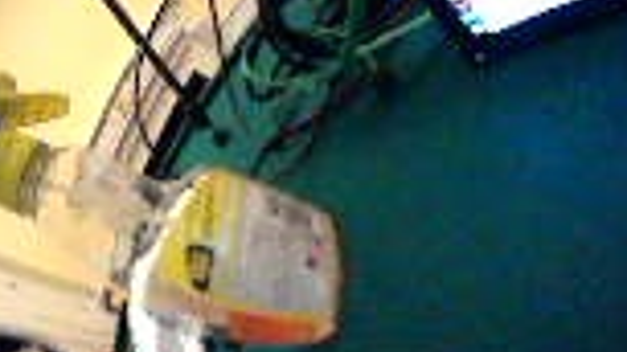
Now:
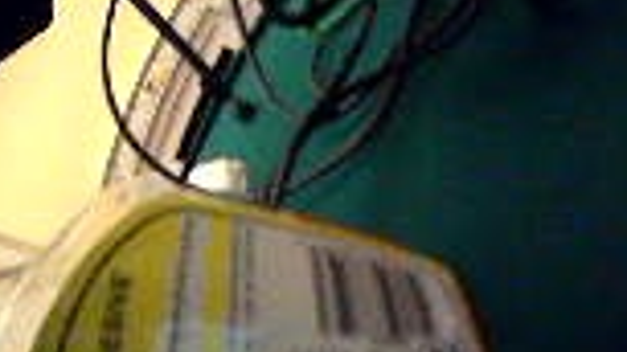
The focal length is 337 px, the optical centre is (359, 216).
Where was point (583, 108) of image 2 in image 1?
[392, 138]
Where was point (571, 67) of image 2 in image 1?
[393, 119]
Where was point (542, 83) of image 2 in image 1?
[380, 127]
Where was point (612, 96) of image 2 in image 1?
[404, 132]
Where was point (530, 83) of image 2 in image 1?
[375, 127]
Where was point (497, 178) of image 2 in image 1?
[355, 173]
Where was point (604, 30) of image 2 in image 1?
[411, 98]
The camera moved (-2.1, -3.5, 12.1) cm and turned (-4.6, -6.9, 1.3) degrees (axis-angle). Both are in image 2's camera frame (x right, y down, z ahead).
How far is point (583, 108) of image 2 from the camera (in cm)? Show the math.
Same point in image 1: (392, 138)
Lens distortion: too large to triangulate
Estimated depth ~ 8.1 cm
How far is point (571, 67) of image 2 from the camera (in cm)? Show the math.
Same point in image 1: (393, 119)
Lens distortion: too large to triangulate
Estimated depth ~ 8.6 cm
